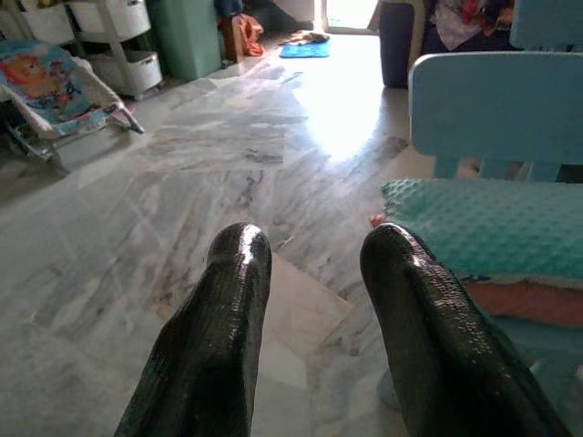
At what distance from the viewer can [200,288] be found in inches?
2.94

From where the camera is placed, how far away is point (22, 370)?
0.98 meters

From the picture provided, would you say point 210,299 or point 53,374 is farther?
point 53,374

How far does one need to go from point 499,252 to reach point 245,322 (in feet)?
2.03

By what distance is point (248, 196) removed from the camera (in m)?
1.50

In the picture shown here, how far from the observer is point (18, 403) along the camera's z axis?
915mm

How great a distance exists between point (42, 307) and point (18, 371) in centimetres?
21.2

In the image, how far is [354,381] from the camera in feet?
2.98

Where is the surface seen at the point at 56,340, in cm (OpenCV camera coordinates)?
(-67.7, 35.8, 104.4)

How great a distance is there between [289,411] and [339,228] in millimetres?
646

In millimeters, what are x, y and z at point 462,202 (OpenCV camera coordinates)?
(295, -22, 649)

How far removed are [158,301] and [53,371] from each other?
1.012ft

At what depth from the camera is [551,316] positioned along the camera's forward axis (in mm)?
620

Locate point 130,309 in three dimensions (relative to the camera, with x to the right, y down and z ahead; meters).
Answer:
(-0.493, 0.286, 1.110)

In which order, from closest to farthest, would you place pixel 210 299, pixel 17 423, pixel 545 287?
pixel 210 299
pixel 545 287
pixel 17 423

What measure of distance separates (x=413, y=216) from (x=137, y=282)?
916 millimetres

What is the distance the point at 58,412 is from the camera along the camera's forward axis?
88.8 cm

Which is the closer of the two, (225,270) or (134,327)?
(225,270)

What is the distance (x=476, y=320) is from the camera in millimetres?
63

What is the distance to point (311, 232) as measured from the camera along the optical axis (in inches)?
51.87

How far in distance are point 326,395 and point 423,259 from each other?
35.90 inches

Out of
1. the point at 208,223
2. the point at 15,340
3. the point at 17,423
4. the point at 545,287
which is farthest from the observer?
the point at 208,223

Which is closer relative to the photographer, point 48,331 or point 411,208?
point 411,208
